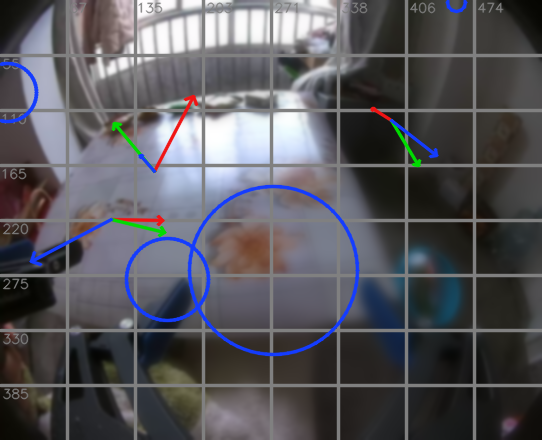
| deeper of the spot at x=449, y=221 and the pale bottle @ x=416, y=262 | The spot at x=449, y=221. |
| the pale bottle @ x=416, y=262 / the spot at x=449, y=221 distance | 739 millimetres. |
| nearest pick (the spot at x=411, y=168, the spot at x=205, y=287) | The spot at x=205, y=287. |
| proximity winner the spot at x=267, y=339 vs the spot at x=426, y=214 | The spot at x=267, y=339. |
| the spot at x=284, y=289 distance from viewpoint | 189 millimetres. |
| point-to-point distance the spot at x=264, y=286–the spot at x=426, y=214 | 1097 millimetres. |
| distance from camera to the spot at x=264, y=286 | 189 millimetres. |
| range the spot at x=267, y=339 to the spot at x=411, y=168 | 1359 millimetres. |
